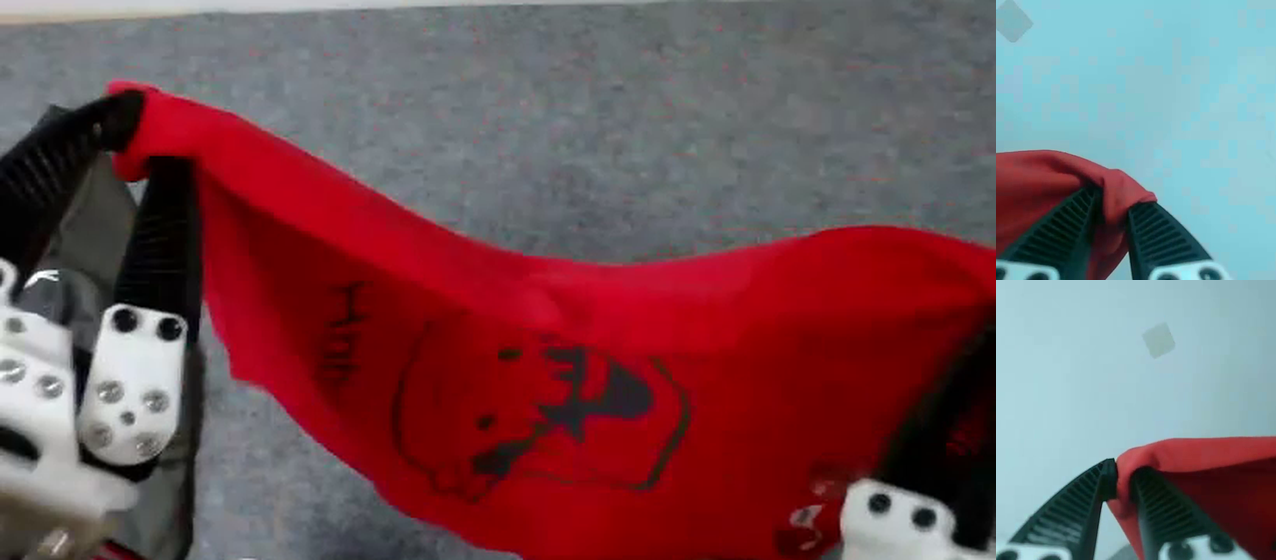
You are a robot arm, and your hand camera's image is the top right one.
From the lens, pixel (1189, 200) is about 24 inches away.
The image puts pixel (1253, 101) at a depth of 24 inches.
The distance from the camera to pixel (1159, 51) is 23 inches.
The distance from the camera to pixel (1058, 114) is 23 inches.
Judging by eye, pixel (1271, 36) is 24 inches from the camera.
From the lens, pixel (1068, 85) is about 23 inches away.
Pixel (1018, 124) is at a depth of 22 inches.
Measured point to point, pixel (1271, 36) and pixel (1189, 200) are 16 inches apart.
